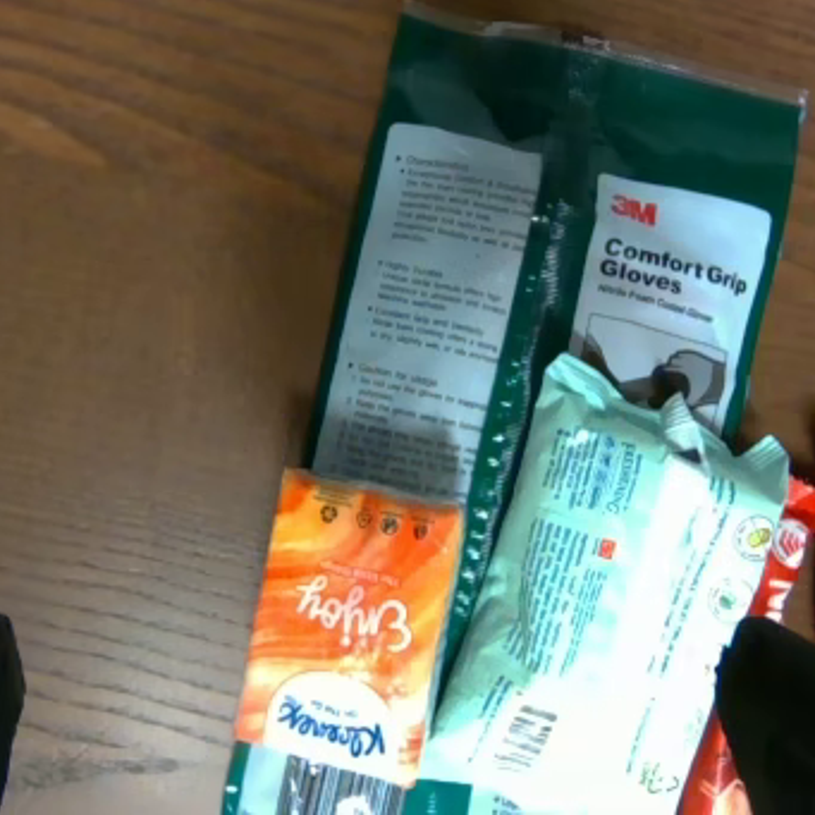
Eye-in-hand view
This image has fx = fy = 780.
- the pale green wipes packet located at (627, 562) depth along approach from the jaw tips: 10.1 cm
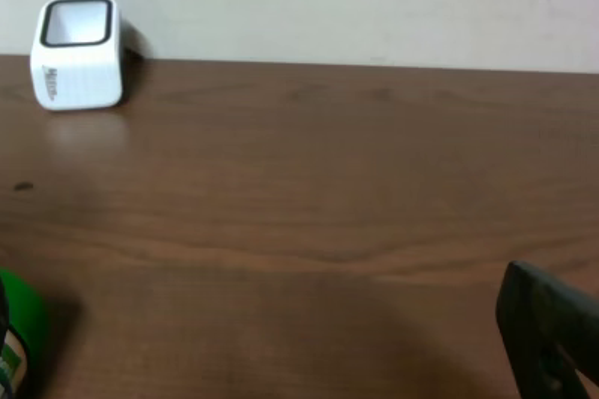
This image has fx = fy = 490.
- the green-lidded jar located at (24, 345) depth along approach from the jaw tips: 10.0 cm
